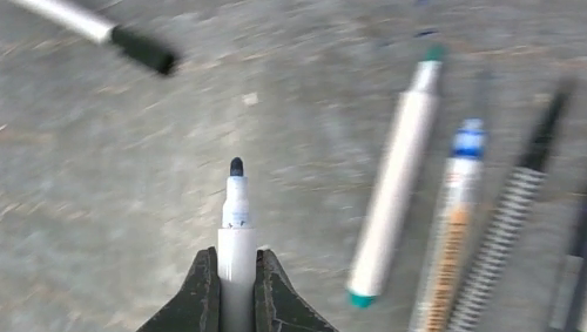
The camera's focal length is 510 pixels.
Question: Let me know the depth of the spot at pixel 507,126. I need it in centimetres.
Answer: Around 21.2 cm

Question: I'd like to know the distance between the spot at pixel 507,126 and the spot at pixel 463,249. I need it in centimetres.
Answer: Around 5.2 cm

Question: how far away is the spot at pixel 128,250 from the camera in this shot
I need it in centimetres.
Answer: Around 24.9 cm

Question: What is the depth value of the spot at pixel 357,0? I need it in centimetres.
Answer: Around 22.2 cm

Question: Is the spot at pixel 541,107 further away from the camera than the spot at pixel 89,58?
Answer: No

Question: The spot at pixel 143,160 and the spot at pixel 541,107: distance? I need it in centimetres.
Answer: Around 17.5 cm

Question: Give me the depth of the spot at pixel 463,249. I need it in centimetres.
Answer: Around 21.4 cm

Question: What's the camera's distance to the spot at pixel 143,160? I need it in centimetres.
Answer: Around 24.5 cm

